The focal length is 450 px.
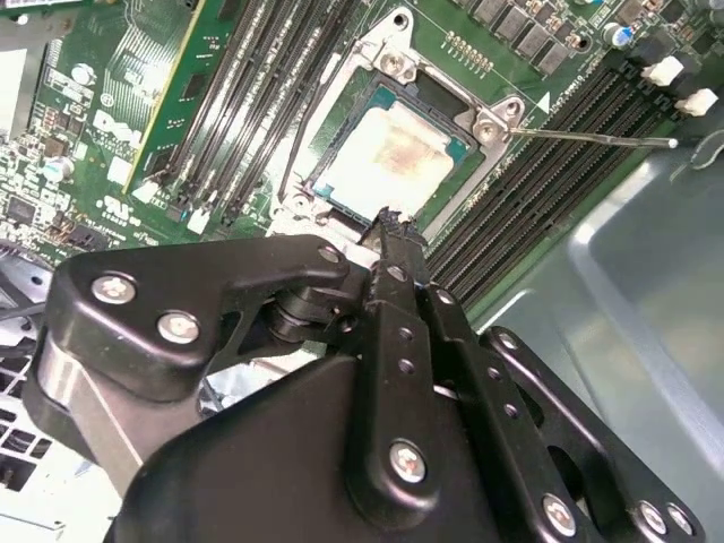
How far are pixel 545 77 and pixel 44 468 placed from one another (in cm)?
29.2

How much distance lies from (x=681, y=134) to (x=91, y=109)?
241 mm

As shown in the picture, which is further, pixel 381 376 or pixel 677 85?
pixel 677 85

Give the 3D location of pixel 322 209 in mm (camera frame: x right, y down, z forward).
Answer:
(-17, -27, 203)

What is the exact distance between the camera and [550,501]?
0.07 metres

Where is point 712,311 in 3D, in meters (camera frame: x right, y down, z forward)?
(0.113, 0.014, 0.143)

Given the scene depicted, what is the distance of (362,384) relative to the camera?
77mm

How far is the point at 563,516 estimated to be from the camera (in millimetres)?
66

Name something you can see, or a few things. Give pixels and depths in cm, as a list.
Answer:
- screw-studded linkage bars (402,375): 7.9 cm

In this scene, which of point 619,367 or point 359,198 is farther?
point 359,198

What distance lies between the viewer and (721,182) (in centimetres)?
16.2

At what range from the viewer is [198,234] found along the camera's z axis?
214 millimetres

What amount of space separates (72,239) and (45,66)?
79 mm

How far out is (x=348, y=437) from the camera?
0.07 meters

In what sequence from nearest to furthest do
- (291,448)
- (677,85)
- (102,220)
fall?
(291,448) → (677,85) → (102,220)

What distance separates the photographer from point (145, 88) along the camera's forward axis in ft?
0.58

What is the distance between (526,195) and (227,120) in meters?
0.13

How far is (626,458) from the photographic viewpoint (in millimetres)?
94
